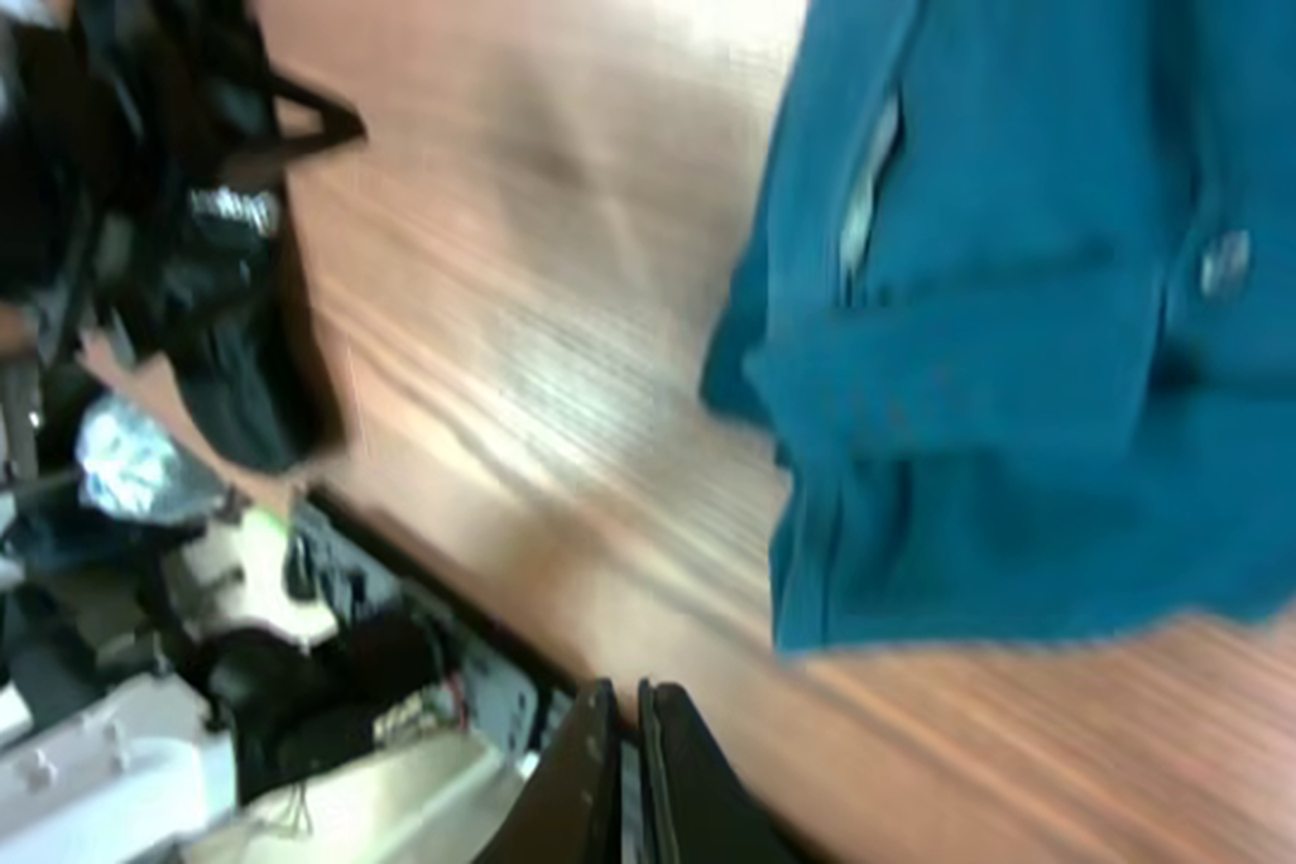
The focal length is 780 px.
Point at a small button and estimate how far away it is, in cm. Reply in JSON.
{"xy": [1225, 262], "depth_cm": 22.9}
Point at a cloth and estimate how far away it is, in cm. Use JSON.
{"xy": [1081, 385], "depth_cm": 24.0}
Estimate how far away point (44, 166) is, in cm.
23.0
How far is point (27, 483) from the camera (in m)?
2.121
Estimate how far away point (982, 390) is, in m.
0.251
